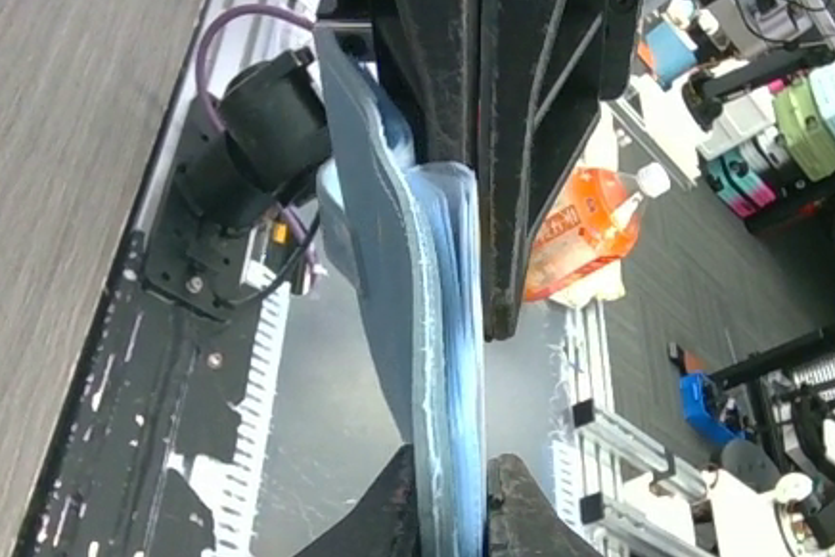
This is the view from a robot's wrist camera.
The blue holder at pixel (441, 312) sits 1.7 inches from the gripper's fingertips.
